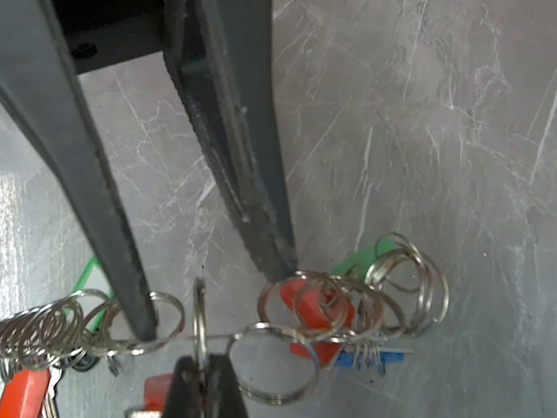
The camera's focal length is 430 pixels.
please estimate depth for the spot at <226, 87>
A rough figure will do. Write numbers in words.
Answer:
seventy-nine millimetres
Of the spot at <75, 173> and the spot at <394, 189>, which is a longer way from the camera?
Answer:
the spot at <394, 189>
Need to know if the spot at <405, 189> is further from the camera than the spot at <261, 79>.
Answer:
yes
